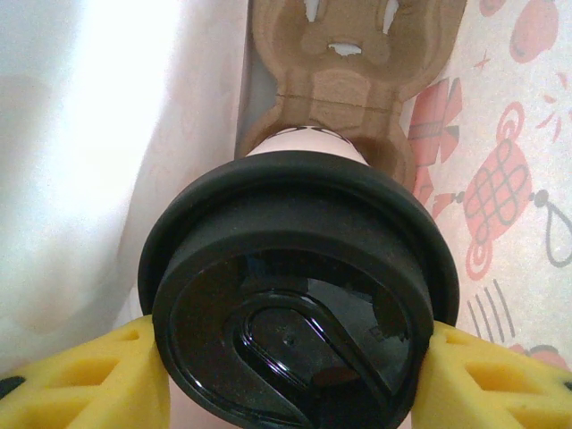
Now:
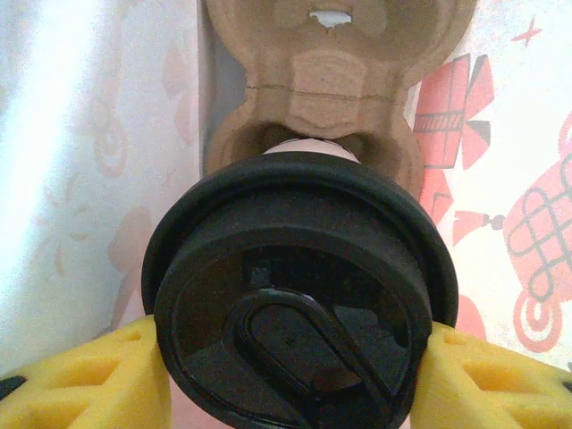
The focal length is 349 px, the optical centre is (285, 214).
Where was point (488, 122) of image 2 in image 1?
[458, 126]
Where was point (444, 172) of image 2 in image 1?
[428, 168]
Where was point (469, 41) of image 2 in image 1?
[449, 68]
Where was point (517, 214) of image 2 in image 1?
[472, 189]
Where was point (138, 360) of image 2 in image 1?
on the gripper
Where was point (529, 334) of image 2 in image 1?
[473, 269]
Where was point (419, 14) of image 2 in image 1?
[413, 47]
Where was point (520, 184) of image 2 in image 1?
[474, 167]
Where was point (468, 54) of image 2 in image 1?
[448, 77]
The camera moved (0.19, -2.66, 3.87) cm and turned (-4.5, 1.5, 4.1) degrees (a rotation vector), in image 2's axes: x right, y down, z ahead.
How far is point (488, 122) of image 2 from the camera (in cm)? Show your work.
Match in image 1: (458, 126)
Lens distortion: small
Without the rotation = (458, 126) rotated by (4.5, -1.5, -4.1) degrees = (443, 85)
Parallax in x = 443 - 488 = -45 px
Pixels from centre = 443 - 285 = 158 px
Depth = (focal length · move right - pixels from centre · move ahead) / parallax = (349 · 0.19 - 158 · 3.87) / (-45) = (66.31 - 611.46) / (-45) = -545.15 / (-45) = 12.1 cm
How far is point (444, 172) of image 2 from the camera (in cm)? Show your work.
Match in image 1: (428, 168)
Lens distortion: small
Without the rotation = (428, 168) rotated by (4.5, -1.5, -4.1) degrees = (415, 131)
Parallax in y = 131 - 172 = -41 px
Pixels from centre = 131 - 214 = -83 px
Depth = (focal length · move down - pixels from centre · move ahead) / parallax = (349 · (-2.66) - (-83) · 3.87) / (-41) = (-928.34 - (-321.21)) / (-41) = -607.13 / (-41) = 14.8 cm
